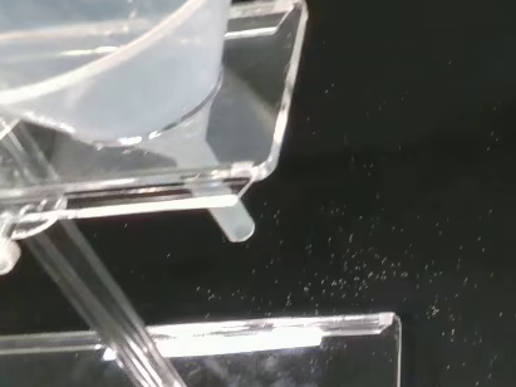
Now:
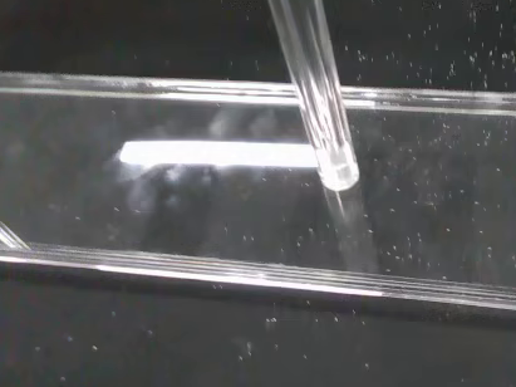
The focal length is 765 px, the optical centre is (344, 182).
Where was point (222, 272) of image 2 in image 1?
out of view
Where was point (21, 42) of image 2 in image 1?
out of view
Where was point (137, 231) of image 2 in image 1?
out of view
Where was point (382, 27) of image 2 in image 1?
[230, 263]
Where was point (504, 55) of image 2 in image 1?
[333, 283]
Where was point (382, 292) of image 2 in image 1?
out of view
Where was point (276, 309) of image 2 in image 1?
out of view
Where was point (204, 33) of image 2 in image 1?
hidden
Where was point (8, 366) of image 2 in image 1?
out of view
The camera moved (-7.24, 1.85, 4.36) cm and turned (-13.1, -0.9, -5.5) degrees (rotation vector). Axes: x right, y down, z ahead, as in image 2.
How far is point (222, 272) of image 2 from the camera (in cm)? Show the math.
Match in image 1: out of view, so can't triangulate
Estimated depth ~ 30.2 cm
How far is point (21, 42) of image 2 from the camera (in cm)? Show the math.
Match in image 1: out of view, so can't triangulate
Estimated depth ~ 39.6 cm
